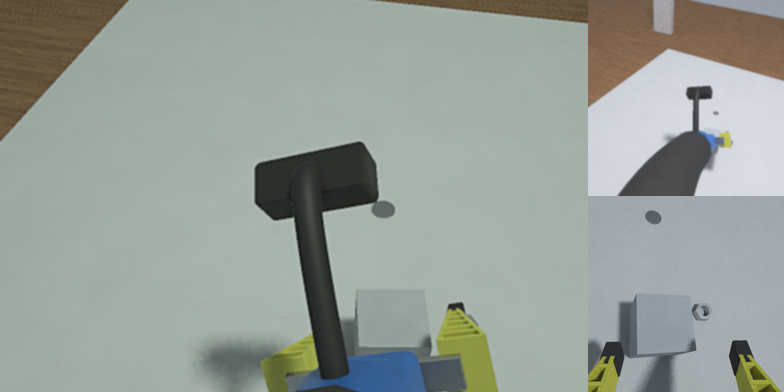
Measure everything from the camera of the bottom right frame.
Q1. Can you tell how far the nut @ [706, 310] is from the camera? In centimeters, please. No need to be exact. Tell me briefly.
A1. 24 centimeters or so.

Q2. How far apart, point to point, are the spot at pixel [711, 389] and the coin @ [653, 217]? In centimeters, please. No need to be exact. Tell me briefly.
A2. Around 23 centimeters, point to point.

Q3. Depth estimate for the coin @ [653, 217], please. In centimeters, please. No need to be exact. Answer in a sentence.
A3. I'd say 26 centimeters.

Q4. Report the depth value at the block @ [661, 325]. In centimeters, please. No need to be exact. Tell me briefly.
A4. About 16 centimeters from the camera.

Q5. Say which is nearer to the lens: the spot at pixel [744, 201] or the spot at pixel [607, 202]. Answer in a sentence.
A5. The spot at pixel [607, 202] is closer to the camera.

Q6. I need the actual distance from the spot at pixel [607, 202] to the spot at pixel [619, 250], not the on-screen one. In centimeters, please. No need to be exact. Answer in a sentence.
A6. It comes to 7 centimeters.

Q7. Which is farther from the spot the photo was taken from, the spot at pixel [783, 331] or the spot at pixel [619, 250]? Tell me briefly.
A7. Farther: the spot at pixel [783, 331]

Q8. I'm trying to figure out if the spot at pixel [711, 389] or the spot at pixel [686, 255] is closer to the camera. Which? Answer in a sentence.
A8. The spot at pixel [711, 389] is closest.

